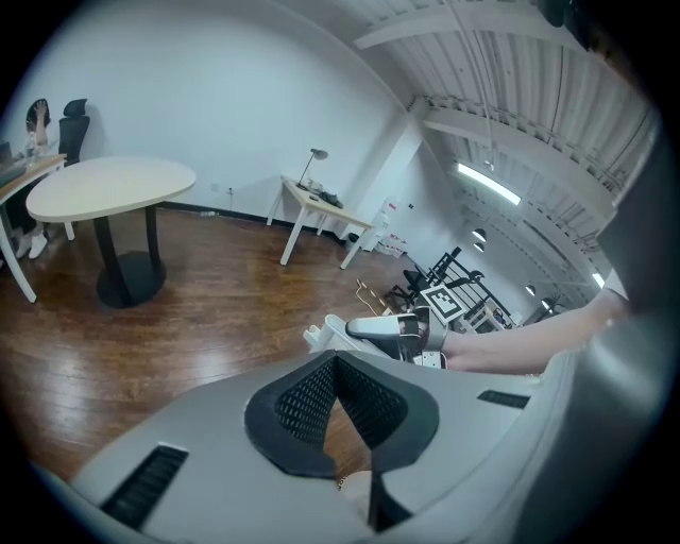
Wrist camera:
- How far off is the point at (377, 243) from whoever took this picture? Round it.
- 401 centimetres.
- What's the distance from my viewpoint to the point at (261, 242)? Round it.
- 184 centimetres.
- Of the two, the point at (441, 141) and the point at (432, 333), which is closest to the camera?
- The point at (432, 333).
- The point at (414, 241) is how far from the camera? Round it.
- 518 centimetres.
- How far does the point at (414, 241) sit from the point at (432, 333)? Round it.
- 569 centimetres.
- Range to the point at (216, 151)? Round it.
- 130 centimetres.
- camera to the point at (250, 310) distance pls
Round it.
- 111 centimetres.
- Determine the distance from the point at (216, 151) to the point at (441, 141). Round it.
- 429 centimetres.
